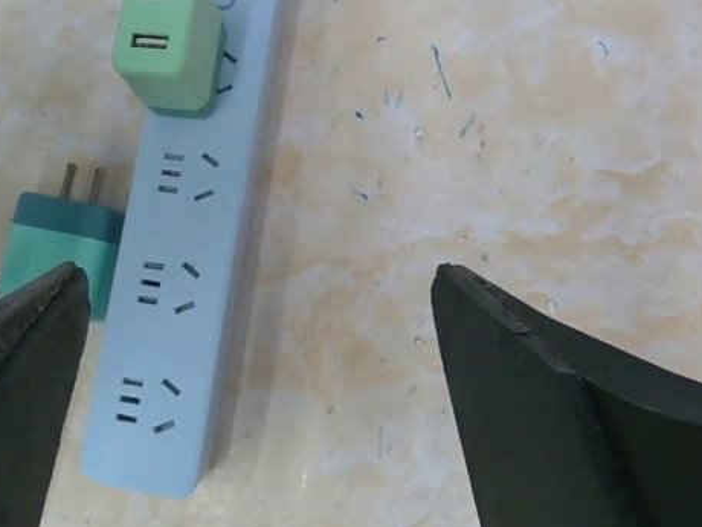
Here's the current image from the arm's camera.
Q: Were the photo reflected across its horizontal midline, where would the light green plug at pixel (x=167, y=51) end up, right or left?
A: left
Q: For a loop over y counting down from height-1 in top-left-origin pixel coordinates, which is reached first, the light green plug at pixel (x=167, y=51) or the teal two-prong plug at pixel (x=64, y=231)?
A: the teal two-prong plug
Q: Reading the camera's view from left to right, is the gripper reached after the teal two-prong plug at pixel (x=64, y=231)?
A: yes
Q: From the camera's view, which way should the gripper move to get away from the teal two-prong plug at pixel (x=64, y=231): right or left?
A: right
